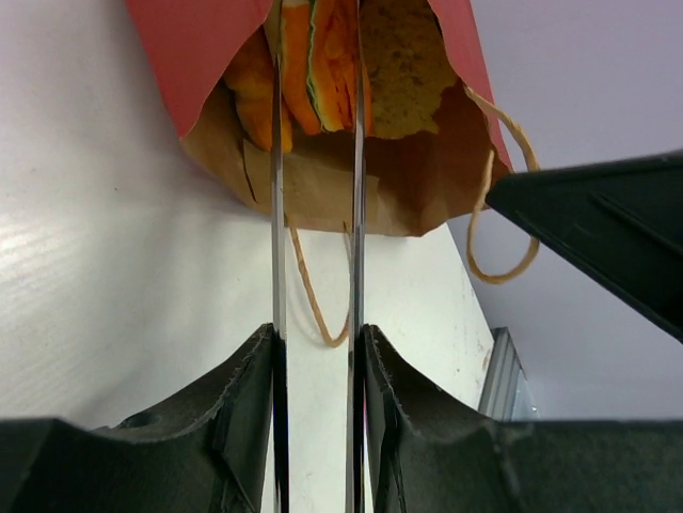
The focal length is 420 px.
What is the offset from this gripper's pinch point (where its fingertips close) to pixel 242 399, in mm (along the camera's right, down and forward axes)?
(-13, 4, -65)

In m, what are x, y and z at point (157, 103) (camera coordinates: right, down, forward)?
(-0.102, -0.084, 0.220)

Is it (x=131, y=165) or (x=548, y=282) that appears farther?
(x=548, y=282)

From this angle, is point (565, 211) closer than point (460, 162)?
Yes

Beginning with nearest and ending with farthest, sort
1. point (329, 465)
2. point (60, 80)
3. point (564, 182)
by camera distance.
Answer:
point (564, 182) < point (60, 80) < point (329, 465)

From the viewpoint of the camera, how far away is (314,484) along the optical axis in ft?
0.83

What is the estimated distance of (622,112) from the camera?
0.44 metres

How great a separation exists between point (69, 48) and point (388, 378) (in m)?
0.21

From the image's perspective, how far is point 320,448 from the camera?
26.6 centimetres

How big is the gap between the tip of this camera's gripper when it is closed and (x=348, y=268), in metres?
0.18

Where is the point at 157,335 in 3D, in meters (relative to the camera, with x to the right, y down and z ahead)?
(-0.089, 0.035, 0.194)

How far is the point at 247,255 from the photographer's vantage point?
0.817 feet

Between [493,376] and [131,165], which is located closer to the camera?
[131,165]

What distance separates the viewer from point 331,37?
9.04 inches

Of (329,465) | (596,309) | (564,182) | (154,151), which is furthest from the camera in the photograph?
(596,309)

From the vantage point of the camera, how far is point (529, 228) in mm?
159

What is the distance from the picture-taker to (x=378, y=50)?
0.27 m

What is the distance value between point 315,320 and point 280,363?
6.41 inches

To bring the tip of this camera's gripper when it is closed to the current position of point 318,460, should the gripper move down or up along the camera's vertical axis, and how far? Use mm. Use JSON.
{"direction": "down", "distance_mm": 102}

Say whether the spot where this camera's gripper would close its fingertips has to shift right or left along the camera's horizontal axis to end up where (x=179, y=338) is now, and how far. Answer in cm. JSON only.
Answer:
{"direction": "left", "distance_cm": 7.4}

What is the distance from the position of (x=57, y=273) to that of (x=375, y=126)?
0.21 meters

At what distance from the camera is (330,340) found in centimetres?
29.4

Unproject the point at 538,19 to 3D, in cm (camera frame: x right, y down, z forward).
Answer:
(20.0, -25.3, 43.3)

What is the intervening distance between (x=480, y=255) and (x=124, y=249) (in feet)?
1.59

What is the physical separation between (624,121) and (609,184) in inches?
14.96

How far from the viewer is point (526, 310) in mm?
596

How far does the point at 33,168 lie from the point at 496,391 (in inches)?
21.38
